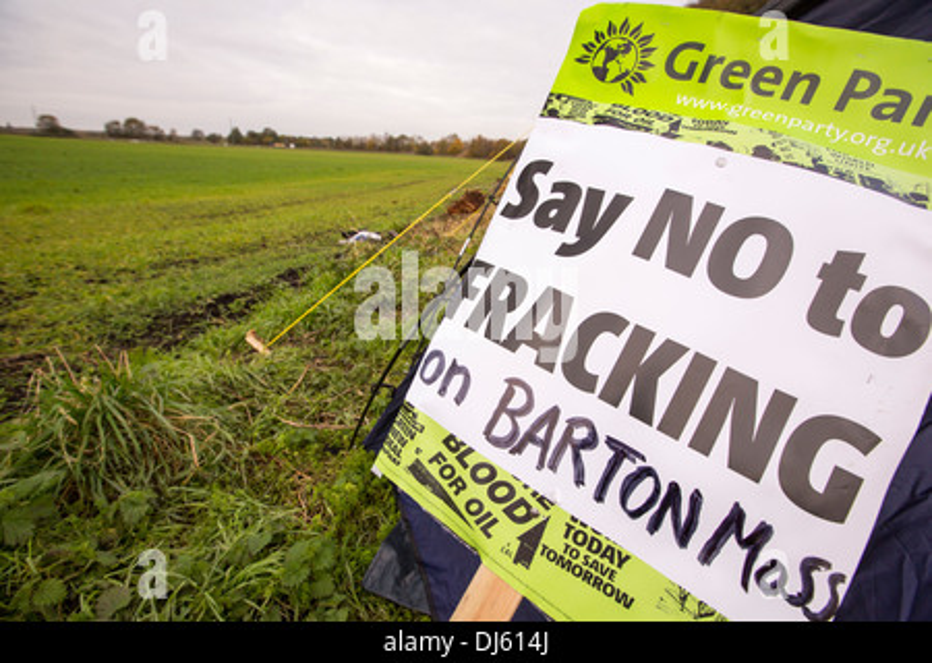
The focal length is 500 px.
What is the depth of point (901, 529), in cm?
29.0
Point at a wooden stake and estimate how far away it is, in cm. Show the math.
Position in the image: (487, 599)
Opposite edges: (450, 618), (518, 593)
Span in pixels = sqrt((518 - 450)^2 + (618 - 593)^2) = 72 px
Physical span ≈ 5.0 cm
Distance from the camera = focal length * physical span / span in pixels = 500 * 5.0 / 72 = 34.7 cm
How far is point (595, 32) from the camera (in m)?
0.400
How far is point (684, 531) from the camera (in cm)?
30.3
